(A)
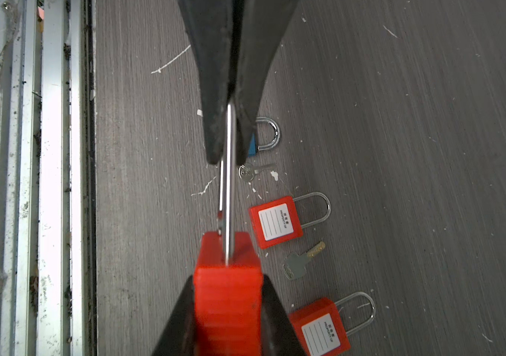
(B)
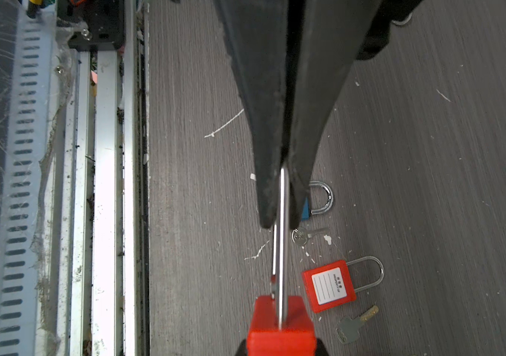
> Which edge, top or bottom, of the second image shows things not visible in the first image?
Top.
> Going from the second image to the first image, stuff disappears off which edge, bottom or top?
Top.
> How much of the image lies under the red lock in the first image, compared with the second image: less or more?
More.
